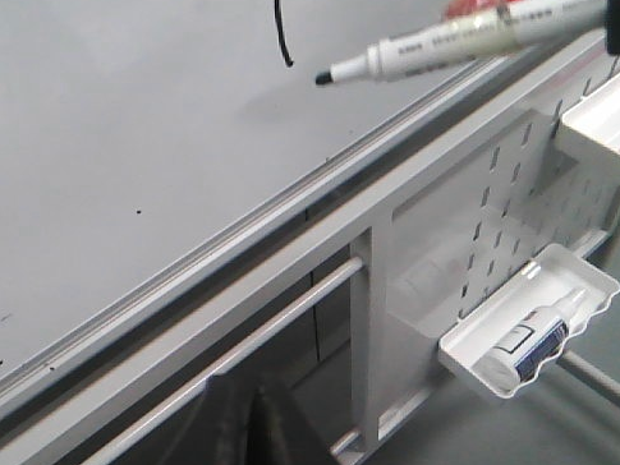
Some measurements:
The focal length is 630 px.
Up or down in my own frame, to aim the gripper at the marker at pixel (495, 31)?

up

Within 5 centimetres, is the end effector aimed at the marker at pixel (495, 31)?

no

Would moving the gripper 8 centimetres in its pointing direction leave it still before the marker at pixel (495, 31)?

yes

